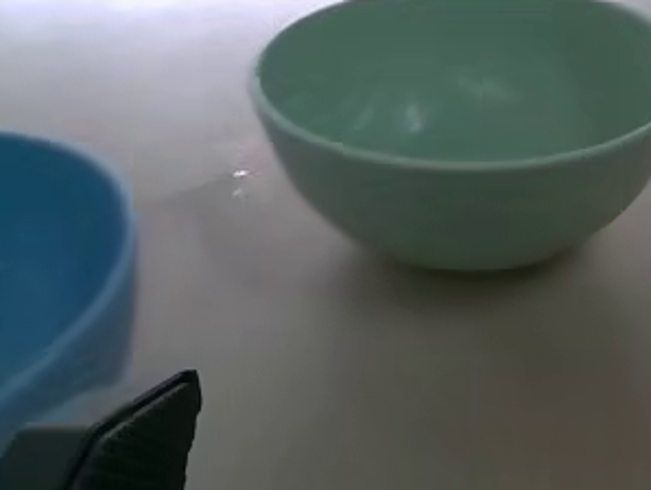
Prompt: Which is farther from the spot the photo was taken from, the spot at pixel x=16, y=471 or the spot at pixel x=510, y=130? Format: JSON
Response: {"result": "spot at pixel x=510, y=130"}

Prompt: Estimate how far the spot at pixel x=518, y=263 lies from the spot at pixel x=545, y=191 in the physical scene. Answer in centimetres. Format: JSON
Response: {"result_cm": 3.4}

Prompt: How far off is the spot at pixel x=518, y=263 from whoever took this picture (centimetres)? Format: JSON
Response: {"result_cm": 23.3}

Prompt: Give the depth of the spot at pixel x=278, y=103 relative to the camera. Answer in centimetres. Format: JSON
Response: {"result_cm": 26.9}

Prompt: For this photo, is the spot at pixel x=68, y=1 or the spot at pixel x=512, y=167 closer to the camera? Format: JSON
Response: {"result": "spot at pixel x=512, y=167"}

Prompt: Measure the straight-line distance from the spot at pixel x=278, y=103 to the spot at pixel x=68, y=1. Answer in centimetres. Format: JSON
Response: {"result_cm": 29.4}

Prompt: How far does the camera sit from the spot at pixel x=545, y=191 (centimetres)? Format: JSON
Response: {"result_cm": 20.4}

